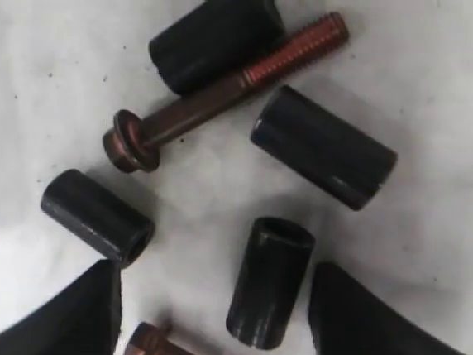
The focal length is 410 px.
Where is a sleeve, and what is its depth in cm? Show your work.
Pixel: (269, 280)
Edges: (250, 346), (287, 220)
Size in the image = √((287 − 250)² + (346 − 220)²) = 131 px
Physical size ≈ 3.8 cm
Distance from the camera = focal length × physical size ÷ size in the image = 410 × 3.8 ÷ 131 = 11.9 cm
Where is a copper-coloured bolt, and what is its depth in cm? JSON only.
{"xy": [230, 88], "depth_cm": 11.3}
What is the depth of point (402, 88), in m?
0.11
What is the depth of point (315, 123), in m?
0.10
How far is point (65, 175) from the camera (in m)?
0.14
